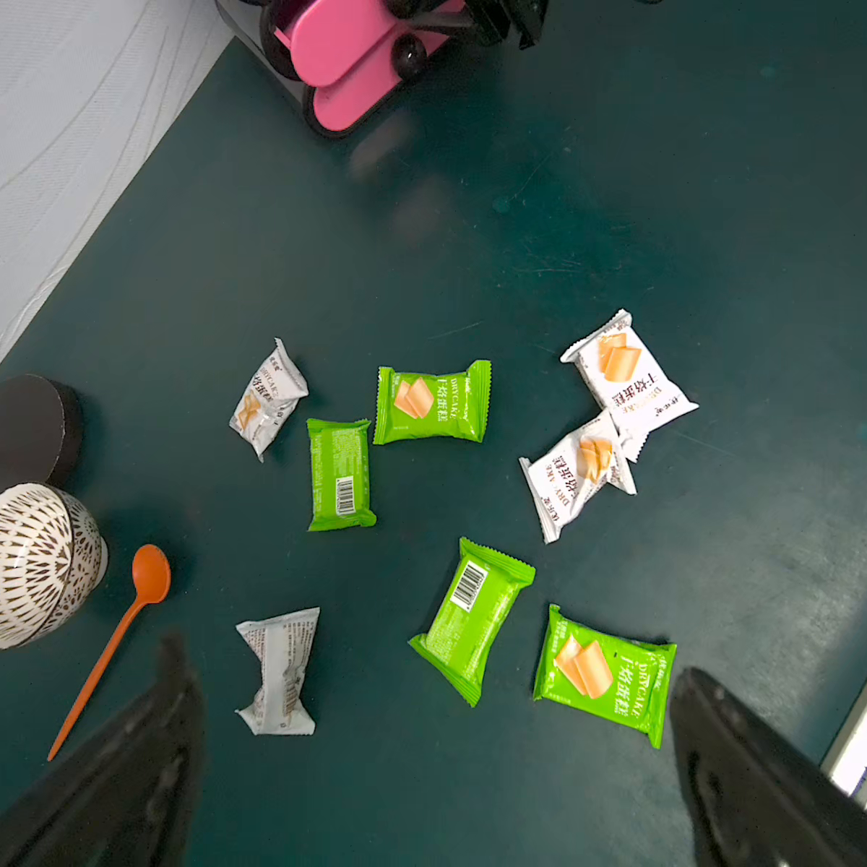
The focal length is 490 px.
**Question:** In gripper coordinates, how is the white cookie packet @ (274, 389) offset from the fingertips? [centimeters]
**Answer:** 12.7 centimeters left, 6.4 centimeters down, 28.7 centimeters forward

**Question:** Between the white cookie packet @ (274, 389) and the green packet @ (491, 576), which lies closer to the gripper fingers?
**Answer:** the green packet

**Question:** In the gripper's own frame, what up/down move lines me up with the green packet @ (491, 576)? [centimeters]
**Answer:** 13.3 centimeters down

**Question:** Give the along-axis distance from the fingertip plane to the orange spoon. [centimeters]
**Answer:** 22.7 centimeters

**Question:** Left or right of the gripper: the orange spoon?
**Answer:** left

